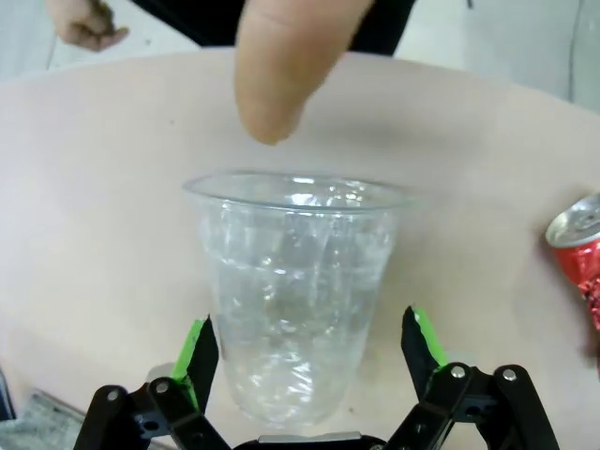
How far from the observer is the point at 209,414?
20.3 cm

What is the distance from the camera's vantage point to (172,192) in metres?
0.187

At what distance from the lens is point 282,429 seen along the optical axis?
0.631 feet

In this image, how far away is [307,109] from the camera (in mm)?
171

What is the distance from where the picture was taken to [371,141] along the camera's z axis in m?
0.168

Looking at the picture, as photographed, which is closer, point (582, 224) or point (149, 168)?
point (582, 224)

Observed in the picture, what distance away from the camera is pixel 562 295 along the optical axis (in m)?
0.160

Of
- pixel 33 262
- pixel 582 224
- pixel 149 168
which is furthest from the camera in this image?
pixel 33 262

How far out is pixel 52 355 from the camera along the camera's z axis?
22.2 centimetres

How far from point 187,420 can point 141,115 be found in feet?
0.573

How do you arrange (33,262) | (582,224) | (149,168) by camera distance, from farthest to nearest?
(33,262) > (149,168) > (582,224)

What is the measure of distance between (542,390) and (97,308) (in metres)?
0.308

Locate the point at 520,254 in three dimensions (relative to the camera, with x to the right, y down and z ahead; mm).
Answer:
(124, 12, 163)

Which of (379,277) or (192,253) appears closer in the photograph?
(379,277)

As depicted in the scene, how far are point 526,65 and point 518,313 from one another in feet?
3.871

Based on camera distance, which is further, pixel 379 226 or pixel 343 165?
pixel 343 165

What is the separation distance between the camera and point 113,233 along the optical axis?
0.197 meters

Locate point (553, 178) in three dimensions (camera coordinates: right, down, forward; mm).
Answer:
(144, -31, 154)

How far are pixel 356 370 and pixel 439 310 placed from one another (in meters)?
0.057

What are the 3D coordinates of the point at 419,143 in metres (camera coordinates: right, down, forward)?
(0.062, -0.046, 0.165)

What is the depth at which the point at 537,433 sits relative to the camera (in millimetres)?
60

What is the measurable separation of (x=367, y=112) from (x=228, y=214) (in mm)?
87

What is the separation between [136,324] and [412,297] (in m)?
0.171
